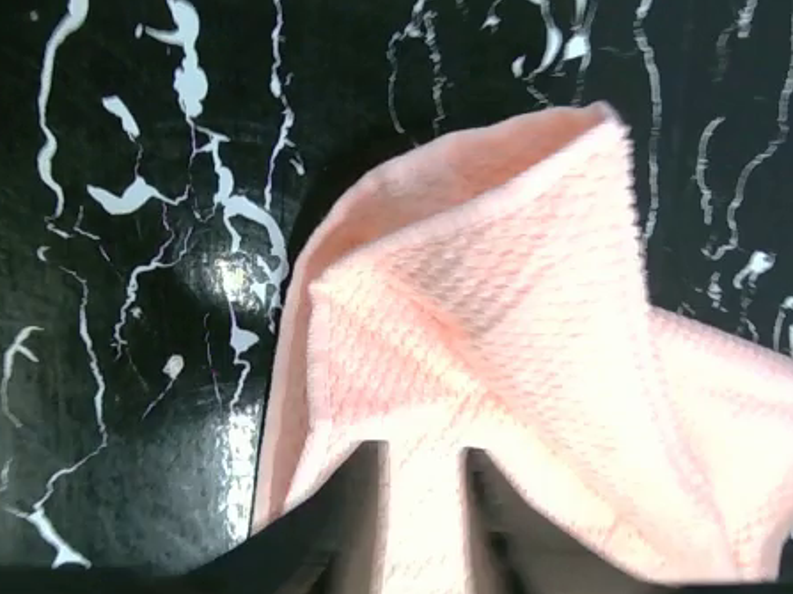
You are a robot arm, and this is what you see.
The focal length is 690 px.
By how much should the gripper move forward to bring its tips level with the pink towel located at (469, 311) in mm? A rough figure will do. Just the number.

52

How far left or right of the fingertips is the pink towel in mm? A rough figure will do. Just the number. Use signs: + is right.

12

